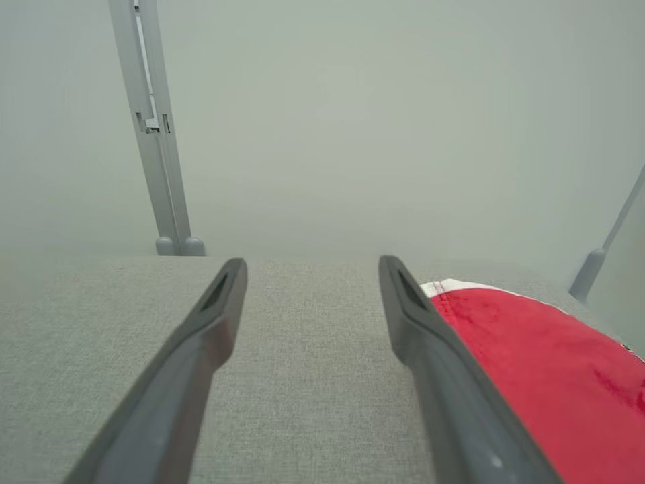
The garment located at [543, 376] lies at roughly 21.4 centimetres from the camera.
The surface at [359, 67] lies at roughly 58.5 centimetres from the camera.
The surface at [21, 440] lies at roughly 20.4 centimetres from the camera.
The surface at [305, 21] lies at roughly 54.5 centimetres from the camera.
The surface at [176, 344] lies at roughly 7.5 centimetres from the camera.
